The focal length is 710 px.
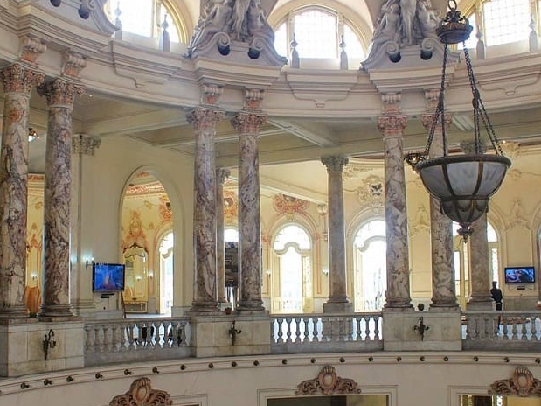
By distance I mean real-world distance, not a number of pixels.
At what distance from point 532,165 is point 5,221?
2011 centimetres

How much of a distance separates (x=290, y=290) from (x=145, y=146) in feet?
50.5

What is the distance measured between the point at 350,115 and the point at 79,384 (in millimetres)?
8608

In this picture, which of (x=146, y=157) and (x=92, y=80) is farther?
(x=146, y=157)

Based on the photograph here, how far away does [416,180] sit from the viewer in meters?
28.2

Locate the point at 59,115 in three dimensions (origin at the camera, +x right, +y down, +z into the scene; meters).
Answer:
(-3.97, -1.65, 13.41)

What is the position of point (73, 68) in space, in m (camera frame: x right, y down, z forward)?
(-3.74, -2.55, 13.54)

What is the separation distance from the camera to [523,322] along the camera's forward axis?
15430 mm

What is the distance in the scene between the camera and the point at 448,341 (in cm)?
1549

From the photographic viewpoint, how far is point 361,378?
1534 centimetres

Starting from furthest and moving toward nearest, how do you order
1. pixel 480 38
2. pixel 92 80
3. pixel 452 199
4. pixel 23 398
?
pixel 480 38 > pixel 92 80 > pixel 23 398 > pixel 452 199

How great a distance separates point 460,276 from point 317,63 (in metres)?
13.2

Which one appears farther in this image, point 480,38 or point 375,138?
point 375,138

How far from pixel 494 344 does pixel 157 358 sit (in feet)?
23.6

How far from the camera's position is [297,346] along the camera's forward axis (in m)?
15.6

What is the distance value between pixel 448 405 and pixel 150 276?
22.2m

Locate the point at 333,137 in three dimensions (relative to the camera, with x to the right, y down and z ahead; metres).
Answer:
(1.82, -1.88, 20.68)

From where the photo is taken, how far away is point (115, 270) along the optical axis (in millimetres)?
19198

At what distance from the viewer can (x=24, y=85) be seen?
41.4 feet

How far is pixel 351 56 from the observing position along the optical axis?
18.3m

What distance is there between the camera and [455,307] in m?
15.8

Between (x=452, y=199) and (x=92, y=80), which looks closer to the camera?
(x=452, y=199)

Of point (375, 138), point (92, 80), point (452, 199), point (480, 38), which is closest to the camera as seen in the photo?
point (452, 199)
